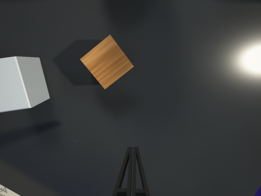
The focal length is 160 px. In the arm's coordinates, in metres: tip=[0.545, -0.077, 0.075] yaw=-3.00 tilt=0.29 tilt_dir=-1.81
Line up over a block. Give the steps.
Block: pixel (107, 62)
Going straight down, the gripper lands at: (128, 116)
Gap right in the image: about -0.017 m
Gap up in the image: about 0.055 m
Image right, in the arm's axes = (cos(yaw), sin(yaw)) = (cos(-3.00), sin(-3.00)) = (-0.990, -0.141)
Image up, in the arm's axes = (-sin(yaw), cos(yaw)) = (0.141, -0.990)
Move = gap right * image right + gap up * image up = -0.017 * (-0.990, -0.141) + 0.055 * (0.141, -0.990) = (0.025, -0.052) m
New position = tip + move = (0.545, -0.077) + (0.025, -0.052) = (0.570, -0.129) m
Distance to move = sqrt(0.025^2 + (-0.052)^2) = 0.058 m
Lined up already (within 0.02 m)? 0.058 >= 0.02, so no
